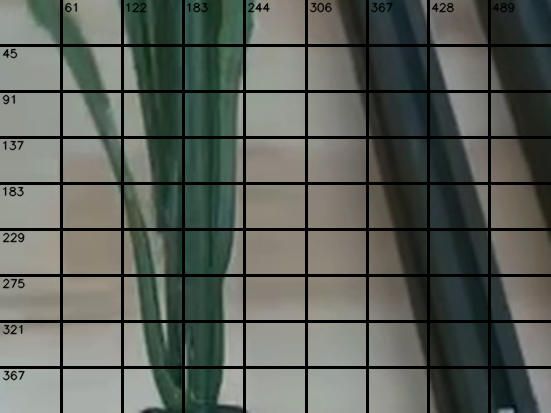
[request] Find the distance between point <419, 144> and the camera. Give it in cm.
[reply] 29.4
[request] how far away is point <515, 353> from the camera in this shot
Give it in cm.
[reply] 26.2
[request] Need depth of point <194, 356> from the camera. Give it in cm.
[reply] 10.8
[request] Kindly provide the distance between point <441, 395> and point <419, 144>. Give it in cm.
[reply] 8.2
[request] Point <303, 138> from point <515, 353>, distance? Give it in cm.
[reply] 9.6
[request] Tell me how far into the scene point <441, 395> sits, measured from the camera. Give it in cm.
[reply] 26.3
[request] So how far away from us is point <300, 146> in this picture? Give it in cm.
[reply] 29.8
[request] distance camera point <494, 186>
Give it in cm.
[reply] 30.9
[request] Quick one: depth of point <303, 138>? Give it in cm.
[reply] 30.0
